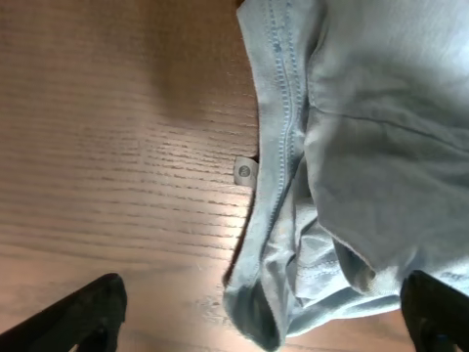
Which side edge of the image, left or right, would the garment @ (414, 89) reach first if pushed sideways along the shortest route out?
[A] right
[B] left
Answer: [A]
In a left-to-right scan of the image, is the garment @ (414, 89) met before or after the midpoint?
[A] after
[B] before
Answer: [A]
